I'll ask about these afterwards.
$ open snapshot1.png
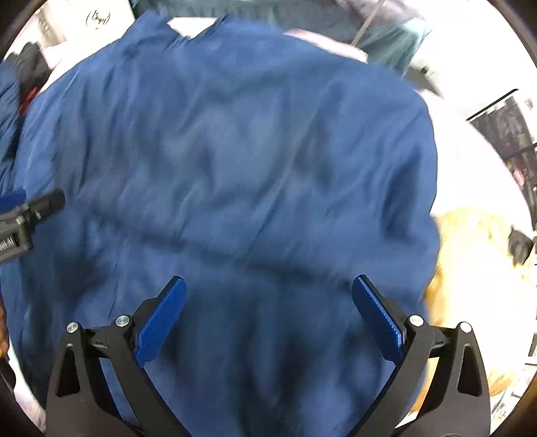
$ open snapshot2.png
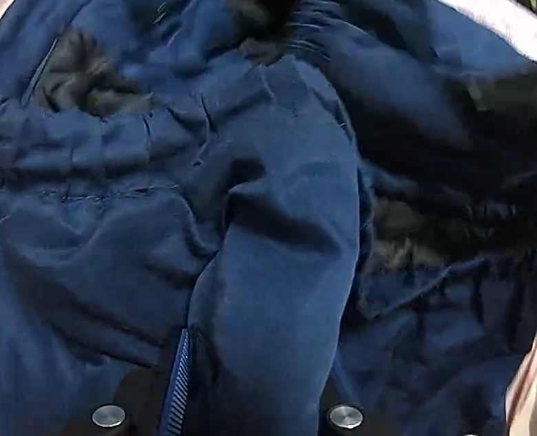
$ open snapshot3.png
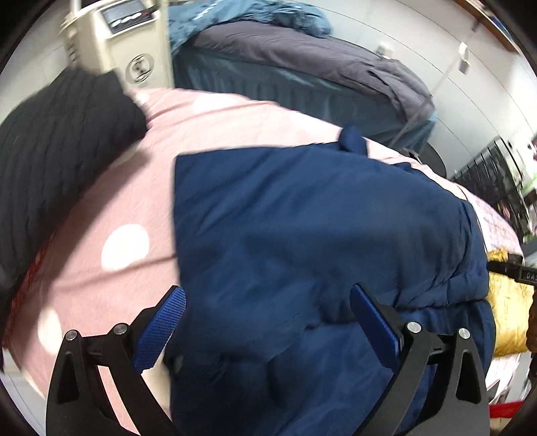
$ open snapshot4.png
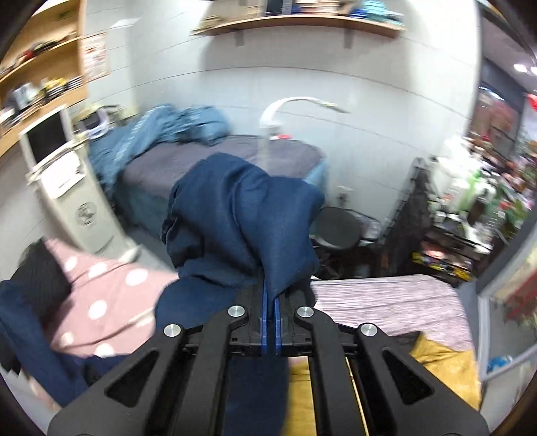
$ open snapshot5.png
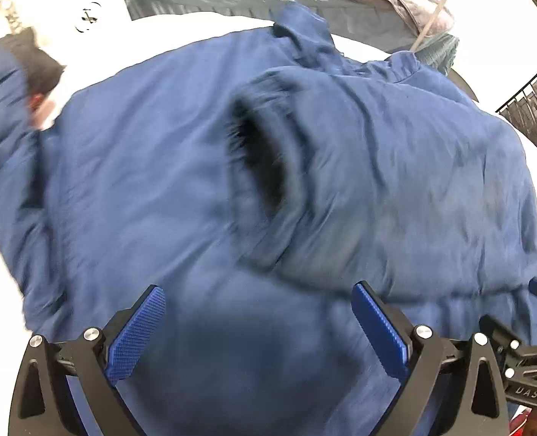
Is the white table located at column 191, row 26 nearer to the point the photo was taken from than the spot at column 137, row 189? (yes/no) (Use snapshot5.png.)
no

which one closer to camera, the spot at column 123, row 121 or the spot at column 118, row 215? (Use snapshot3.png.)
the spot at column 123, row 121

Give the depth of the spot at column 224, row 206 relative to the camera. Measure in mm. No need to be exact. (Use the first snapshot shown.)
164 mm

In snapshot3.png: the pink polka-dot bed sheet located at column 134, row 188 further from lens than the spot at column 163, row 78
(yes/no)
no

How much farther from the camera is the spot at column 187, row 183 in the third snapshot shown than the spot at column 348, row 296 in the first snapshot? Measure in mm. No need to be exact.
54 mm

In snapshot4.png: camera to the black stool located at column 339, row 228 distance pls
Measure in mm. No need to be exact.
1109 mm

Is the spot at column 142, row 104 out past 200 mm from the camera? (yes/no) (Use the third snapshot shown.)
yes

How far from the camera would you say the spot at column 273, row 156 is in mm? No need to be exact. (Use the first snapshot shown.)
160 mm

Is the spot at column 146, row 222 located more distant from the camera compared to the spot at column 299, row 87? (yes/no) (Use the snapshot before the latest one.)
yes

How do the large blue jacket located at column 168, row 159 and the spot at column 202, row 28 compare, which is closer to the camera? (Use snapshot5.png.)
the large blue jacket located at column 168, row 159

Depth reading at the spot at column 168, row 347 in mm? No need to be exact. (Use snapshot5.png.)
116 mm

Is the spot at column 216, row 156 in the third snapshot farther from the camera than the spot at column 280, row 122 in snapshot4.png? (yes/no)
no

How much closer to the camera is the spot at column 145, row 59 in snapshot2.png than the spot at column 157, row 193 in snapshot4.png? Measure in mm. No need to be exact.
972 mm

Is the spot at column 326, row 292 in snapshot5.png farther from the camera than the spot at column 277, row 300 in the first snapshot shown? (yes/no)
no

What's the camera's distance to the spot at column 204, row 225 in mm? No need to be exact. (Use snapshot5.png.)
144 mm

